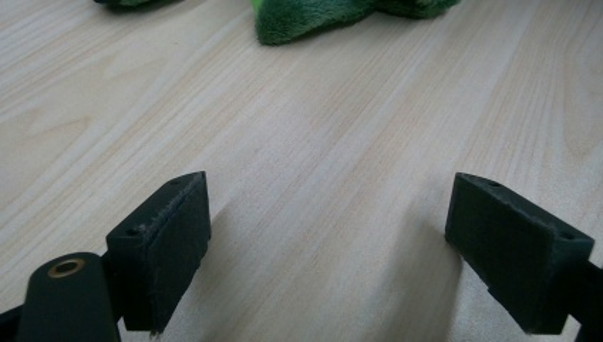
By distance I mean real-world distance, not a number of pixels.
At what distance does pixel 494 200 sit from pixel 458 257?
0.121 feet

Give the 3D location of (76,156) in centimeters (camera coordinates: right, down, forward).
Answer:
(-8.7, -0.6, 11.8)

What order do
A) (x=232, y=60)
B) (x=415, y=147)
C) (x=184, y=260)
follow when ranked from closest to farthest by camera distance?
(x=184, y=260)
(x=415, y=147)
(x=232, y=60)

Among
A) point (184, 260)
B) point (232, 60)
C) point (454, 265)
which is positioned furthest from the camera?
point (232, 60)

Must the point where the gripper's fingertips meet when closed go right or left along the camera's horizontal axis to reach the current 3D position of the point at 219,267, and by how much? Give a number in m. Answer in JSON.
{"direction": "left", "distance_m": 0.036}

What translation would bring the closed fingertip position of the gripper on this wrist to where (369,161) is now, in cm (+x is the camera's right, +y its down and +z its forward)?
(1.6, -1.1, 0.3)

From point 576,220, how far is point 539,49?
0.284 feet

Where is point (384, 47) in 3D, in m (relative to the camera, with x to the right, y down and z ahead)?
(0.039, -0.058, 0.146)

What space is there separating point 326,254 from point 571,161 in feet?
0.33

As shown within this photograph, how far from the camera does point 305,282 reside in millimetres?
96

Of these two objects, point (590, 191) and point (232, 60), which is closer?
point (590, 191)

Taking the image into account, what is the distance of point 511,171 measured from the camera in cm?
11.5

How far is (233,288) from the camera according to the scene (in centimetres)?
9.6

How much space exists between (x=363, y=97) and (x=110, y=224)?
10.7 centimetres

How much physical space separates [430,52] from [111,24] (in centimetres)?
15.7

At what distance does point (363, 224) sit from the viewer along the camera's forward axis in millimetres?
105

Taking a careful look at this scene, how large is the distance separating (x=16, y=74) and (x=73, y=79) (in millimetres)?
26

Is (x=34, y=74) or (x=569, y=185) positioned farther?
(x=34, y=74)

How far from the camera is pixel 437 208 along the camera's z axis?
10.8cm

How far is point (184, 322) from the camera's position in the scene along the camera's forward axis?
91mm

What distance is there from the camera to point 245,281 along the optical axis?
97 millimetres

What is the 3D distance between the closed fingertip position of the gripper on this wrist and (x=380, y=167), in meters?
0.02

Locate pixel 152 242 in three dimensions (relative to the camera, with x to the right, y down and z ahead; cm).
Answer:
(-2.9, 1.4, 6.1)

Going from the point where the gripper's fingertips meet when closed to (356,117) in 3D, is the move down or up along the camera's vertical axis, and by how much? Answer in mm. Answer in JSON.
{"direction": "up", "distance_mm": 29}

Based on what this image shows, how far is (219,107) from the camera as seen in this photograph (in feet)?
0.42

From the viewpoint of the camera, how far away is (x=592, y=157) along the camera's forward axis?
0.12 m
